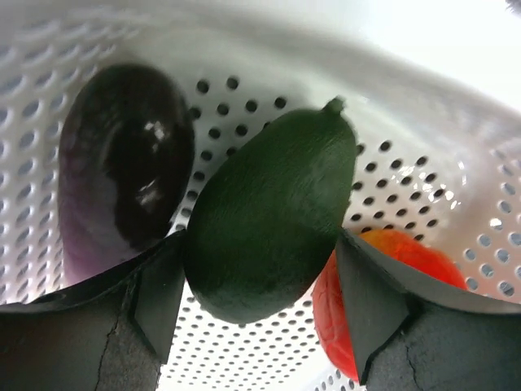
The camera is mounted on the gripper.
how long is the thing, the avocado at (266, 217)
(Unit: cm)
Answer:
Looks like 9.6 cm.
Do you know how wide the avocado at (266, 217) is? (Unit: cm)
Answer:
Something like 5.5 cm.
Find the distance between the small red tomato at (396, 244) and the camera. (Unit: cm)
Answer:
15.2 cm.
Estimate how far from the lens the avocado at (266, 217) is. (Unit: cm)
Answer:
About 11.2 cm from the camera.
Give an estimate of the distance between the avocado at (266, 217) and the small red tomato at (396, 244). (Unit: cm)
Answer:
Roughly 7.6 cm.
